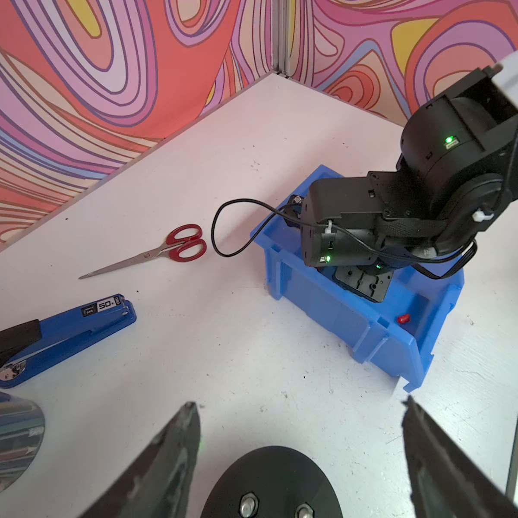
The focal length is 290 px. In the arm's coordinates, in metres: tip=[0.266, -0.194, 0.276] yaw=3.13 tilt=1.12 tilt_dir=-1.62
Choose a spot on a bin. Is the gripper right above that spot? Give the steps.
Bin: pixel (331, 308)
Going straight down, the gripper lands at: (284, 461)
Gap right in the picture ~ 0.051 m
Gap up in the picture ~ 0.140 m
Picture right, in the arm's axes = (cos(yaw), sin(yaw)) = (cos(3.13), sin(3.13)) = (-1.000, 0.012)
Picture up, in the arm's axes = (-sin(yaw), cos(yaw)) = (-0.012, -1.000)
Move = gap right * picture right + gap up * picture up = 0.051 * (-1.000, 0.012) + 0.140 * (-0.012, -1.000) = (-0.053, -0.139) m
Goal = tip + move = (0.266, -0.194) + (-0.053, -0.139) = (0.213, -0.333) m
Distance to move = sqrt((-0.053)**2 + (-0.139)**2) = 0.149 m
Lined up (within 0.02 m)? 0.149 >= 0.02, so no
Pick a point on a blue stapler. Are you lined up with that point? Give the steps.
Blue stapler: pixel (49, 336)
Going straight down, the gripper lands at: (284, 461)
Gap right in the picture ~ -0.264 m
Gap up in the picture ~ 0.112 m
Picture right, in the arm's axes = (cos(yaw), sin(yaw)) = (cos(3.13), sin(3.13)) = (-1.000, 0.012)
Picture up, in the arm's axes = (-sin(yaw), cos(yaw)) = (-0.012, -1.000)
Move = gap right * picture right + gap up * picture up = -0.264 * (-1.000, 0.012) + 0.112 * (-0.012, -1.000) = (0.263, -0.115) m
Goal = tip + move = (0.266, -0.194) + (0.263, -0.115) = (0.529, -0.309) m
Distance to move = sqrt(0.263**2 + (-0.115)**2) = 0.287 m
Lined up (within 0.02 m)? 0.287 >= 0.02, so no
